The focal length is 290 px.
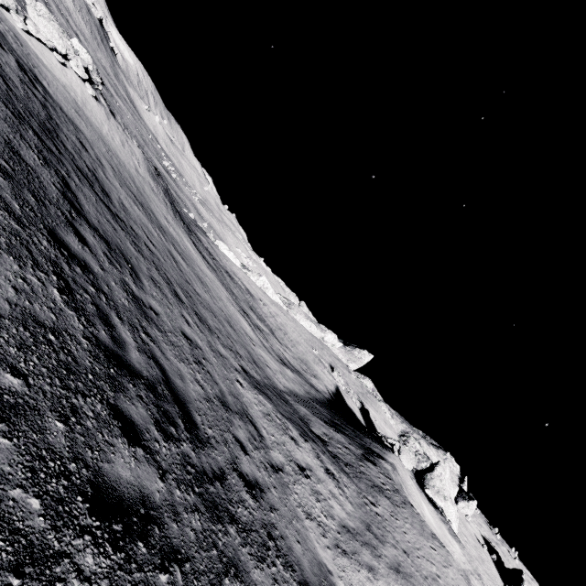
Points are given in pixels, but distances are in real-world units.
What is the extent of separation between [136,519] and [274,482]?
5511 millimetres

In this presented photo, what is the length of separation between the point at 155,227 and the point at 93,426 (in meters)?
12.3

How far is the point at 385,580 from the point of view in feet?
28.7

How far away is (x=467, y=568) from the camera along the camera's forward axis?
22188mm

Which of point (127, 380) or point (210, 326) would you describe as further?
point (210, 326)

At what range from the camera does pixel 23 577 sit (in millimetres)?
1823

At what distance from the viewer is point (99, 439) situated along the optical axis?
3088 millimetres

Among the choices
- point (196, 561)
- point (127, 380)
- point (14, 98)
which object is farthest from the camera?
point (14, 98)

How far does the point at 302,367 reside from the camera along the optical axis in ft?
94.4

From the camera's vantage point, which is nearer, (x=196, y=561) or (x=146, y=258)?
(x=196, y=561)

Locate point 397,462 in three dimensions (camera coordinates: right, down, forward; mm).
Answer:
(7330, 11875, 20484)

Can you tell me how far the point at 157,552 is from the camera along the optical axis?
9.57 feet

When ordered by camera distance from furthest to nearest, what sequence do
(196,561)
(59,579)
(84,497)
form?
(196,561) > (84,497) > (59,579)

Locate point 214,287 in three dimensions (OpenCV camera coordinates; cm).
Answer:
(-483, -37, 1806)

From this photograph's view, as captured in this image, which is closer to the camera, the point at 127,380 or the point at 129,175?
the point at 127,380

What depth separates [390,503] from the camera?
13.6m

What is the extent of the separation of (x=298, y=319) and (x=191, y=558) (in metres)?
41.7

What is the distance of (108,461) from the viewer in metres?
3.02

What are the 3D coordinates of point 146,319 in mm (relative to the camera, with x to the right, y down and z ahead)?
(-3260, 579, 6500)

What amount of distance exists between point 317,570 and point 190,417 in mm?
4780

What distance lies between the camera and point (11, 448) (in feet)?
7.24

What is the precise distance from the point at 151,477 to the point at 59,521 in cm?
138

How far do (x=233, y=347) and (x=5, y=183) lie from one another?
9.49m
